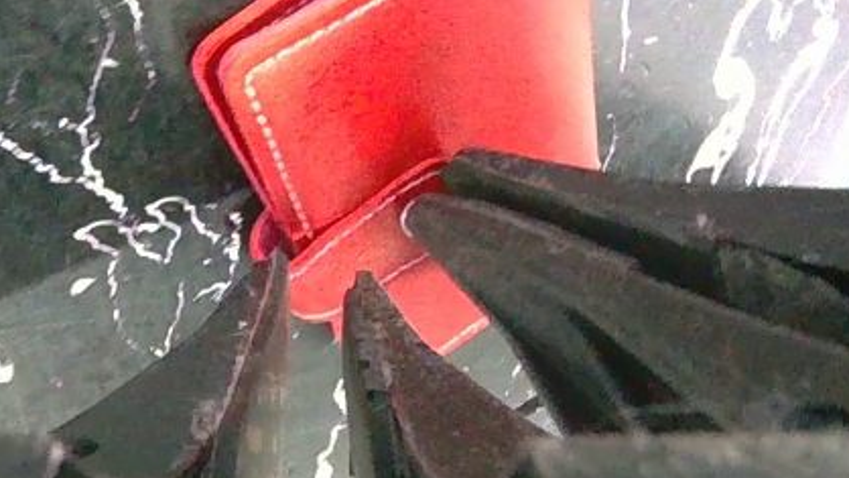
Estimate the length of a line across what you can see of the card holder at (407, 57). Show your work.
Actual size ≈ 7.8 cm
Edge pixels: (250, 246), (590, 12)
Apparent size = √((590 − 250)² + (246 − 12)²) = 413 px
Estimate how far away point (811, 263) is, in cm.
11.5
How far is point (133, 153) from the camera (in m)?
0.147
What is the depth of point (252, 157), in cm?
14.6
